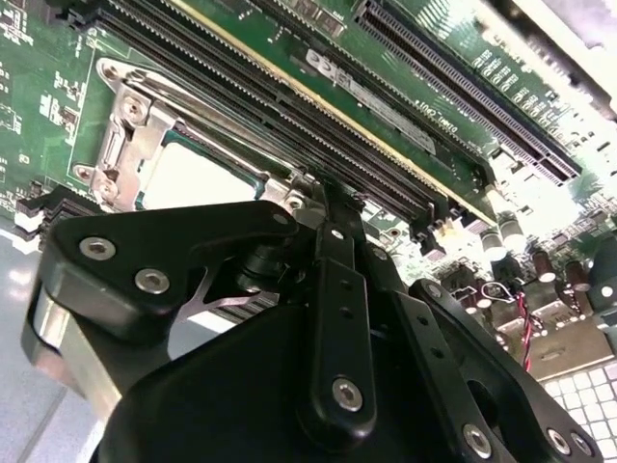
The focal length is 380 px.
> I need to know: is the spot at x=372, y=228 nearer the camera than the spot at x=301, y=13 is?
no
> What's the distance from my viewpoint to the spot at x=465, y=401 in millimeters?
72
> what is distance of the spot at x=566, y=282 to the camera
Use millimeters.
163
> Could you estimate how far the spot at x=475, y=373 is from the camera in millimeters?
96
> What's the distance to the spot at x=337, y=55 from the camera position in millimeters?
115
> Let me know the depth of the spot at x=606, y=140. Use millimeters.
125
